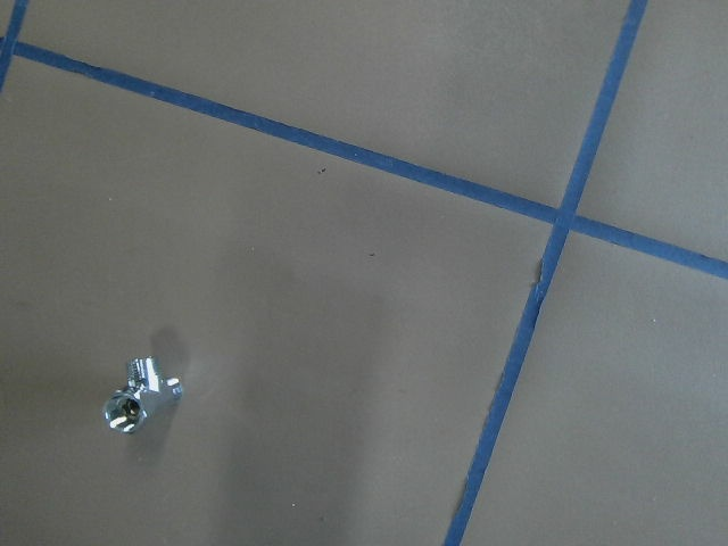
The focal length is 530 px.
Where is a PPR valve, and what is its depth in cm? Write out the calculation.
Pixel: (148, 393)
Edges: (112, 429), (160, 373)
Size in pixels = √((160 - 112)² + (429 - 373)²) = 74 px
Real size ≈ 4.3 cm
Distance = focal length · real size / size in pixels = 530 · 4.3 / 74 = 30.8 cm
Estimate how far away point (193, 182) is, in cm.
35.7
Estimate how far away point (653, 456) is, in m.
0.332
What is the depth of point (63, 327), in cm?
36.5
